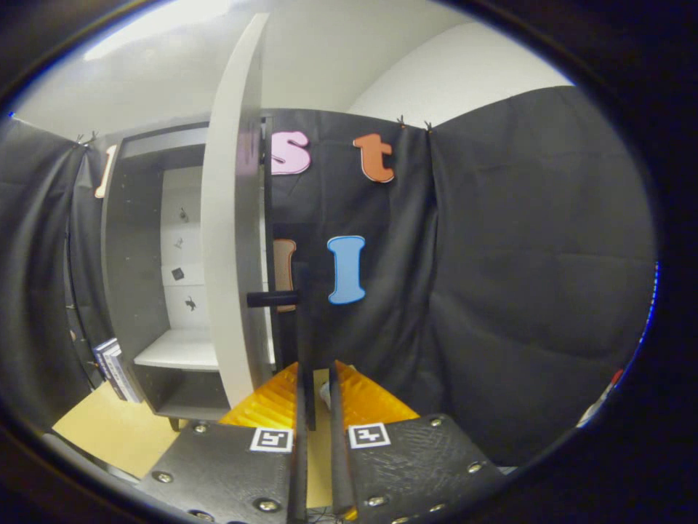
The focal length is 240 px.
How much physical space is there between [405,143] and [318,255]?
80.5cm

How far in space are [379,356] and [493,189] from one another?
107.4 cm

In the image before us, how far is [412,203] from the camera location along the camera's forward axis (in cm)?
110.5

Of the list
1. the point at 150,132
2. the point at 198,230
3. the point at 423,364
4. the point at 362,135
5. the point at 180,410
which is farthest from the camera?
the point at 423,364

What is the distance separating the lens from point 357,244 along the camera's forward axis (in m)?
1.05

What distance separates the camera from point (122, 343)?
0.33m

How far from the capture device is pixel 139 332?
16.49 inches

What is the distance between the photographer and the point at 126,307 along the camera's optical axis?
38.0 cm

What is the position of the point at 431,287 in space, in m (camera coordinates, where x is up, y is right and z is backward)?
(-0.150, 0.438, -1.198)

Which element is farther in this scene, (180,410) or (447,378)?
(447,378)

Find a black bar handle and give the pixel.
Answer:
(274, 298)

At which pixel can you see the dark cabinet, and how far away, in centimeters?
[134,276], 43.3 centimeters

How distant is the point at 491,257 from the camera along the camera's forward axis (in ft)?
2.91

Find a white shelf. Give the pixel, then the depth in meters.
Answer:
(180, 350), 0.464 meters

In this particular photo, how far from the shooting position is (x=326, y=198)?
979 mm

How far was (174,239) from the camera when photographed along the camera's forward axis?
0.63 metres

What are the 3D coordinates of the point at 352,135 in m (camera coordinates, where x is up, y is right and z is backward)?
(0.689, 0.042, -0.984)

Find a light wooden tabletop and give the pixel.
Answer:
[112,429]

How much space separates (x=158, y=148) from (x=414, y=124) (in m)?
1.37

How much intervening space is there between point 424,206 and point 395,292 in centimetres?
50.3

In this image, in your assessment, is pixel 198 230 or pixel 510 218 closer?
pixel 198 230
